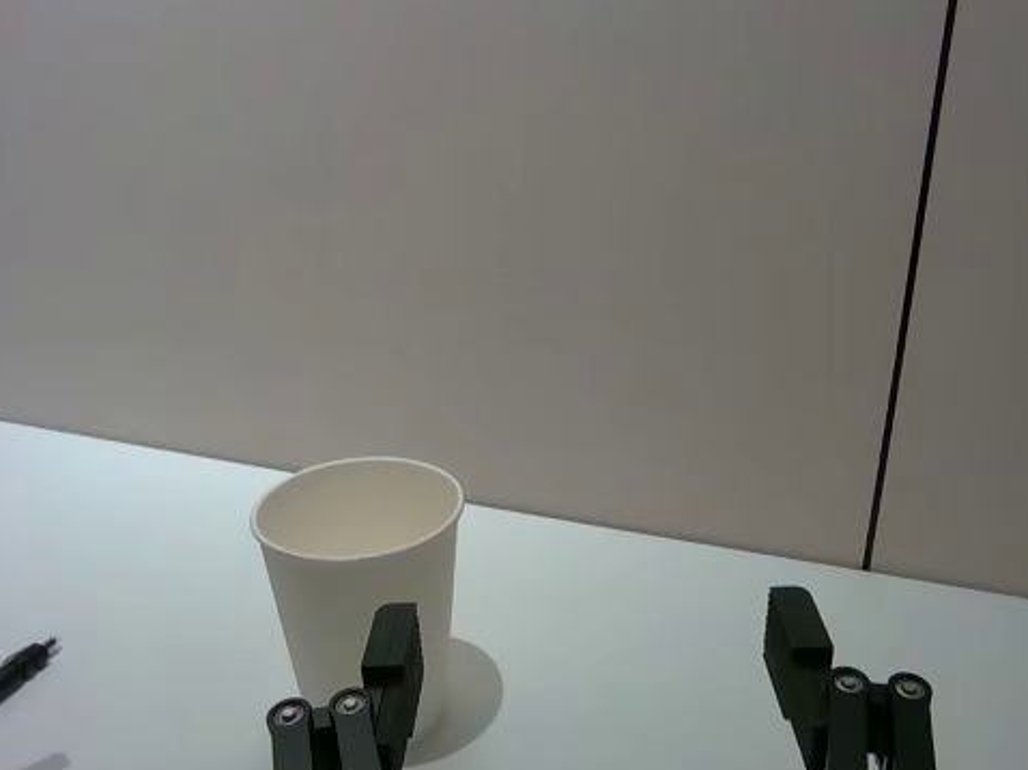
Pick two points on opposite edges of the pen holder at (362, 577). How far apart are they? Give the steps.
Real span ≈ 7.7 cm
Edge pixels: (270, 581), (451, 599)
Span in pixels = √((451 − 270)² + (599 − 581)²) = 182 px
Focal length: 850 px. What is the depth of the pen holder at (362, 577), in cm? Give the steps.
Distance from the camera = focal length × real span / span in pixels = 850 × 7.7 / 182 = 36.0 cm
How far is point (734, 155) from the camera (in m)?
0.47
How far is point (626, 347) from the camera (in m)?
0.52
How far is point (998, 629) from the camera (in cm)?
47.8
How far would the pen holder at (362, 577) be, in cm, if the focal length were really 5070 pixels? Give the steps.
Distance from the camera = focal length × real span / span in pixels = 5070 × 7.7 / 182 = 214.5 cm
